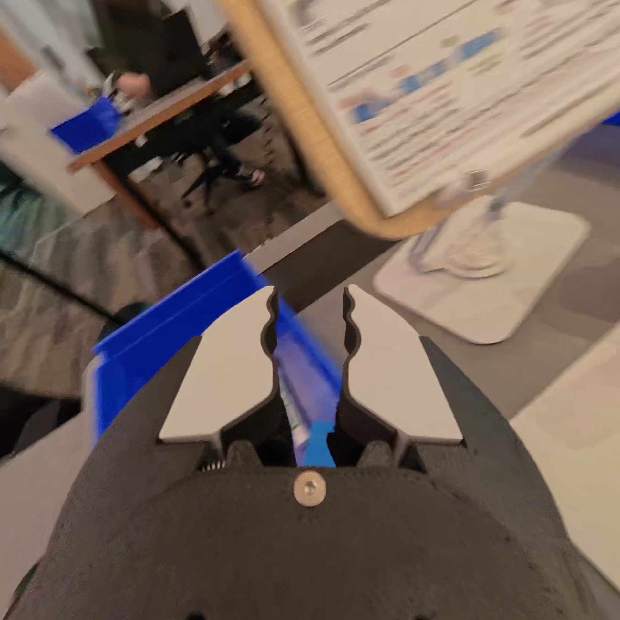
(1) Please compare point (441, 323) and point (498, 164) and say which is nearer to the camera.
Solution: point (498, 164)
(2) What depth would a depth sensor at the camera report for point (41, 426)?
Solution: 59.8 centimeters
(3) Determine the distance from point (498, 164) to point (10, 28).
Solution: 392.1 centimeters
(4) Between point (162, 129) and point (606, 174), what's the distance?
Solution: 147.8 centimeters
